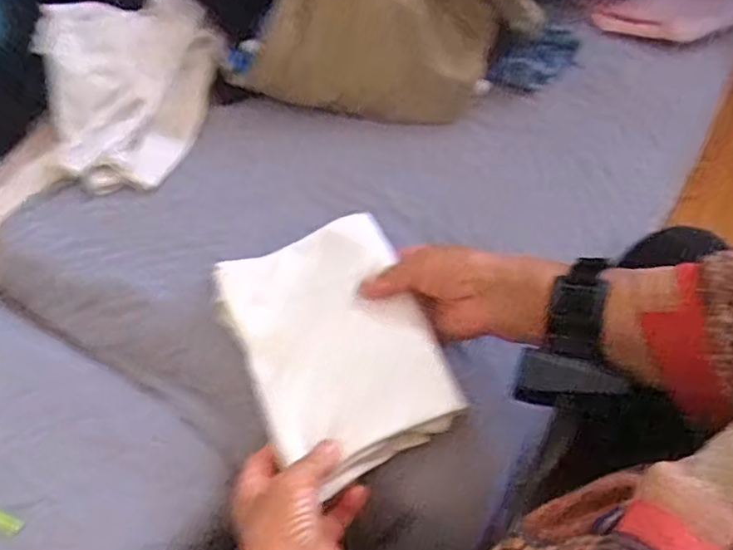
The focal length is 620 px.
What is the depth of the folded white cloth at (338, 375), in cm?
47.8
